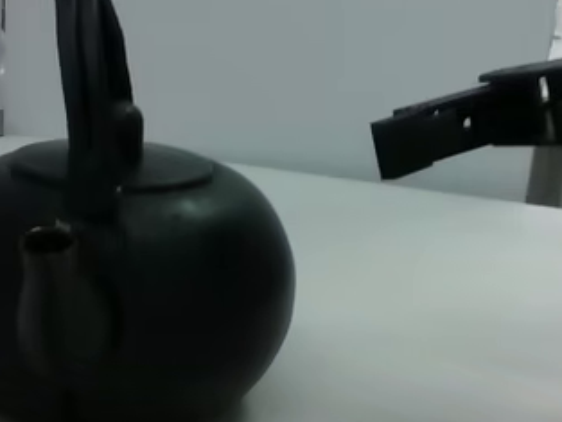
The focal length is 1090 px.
**Question:** Give me the range from the camera to the spot at (164, 167).
[a] 37.2 centimetres
[b] 73.1 centimetres
[c] 143.5 centimetres
**Answer:** [a]

**Question:** How much distance separates the camera from the spot at (413, 88)?
[a] 75.7 centimetres
[b] 10.2 centimetres
[c] 38.8 centimetres
[d] 19.9 centimetres
**Answer:** [a]

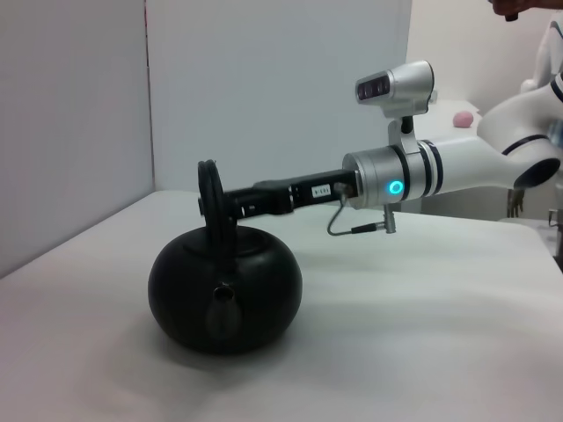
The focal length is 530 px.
**Question:** Give me the range from the camera to the spot at (461, 248).
[a] 68.6 centimetres
[b] 100.2 centimetres
**Answer:** [a]

**Question:** How much distance separates the camera from the spot at (248, 393)?
[a] 40.3 centimetres
[b] 25.3 centimetres
**Answer:** [a]

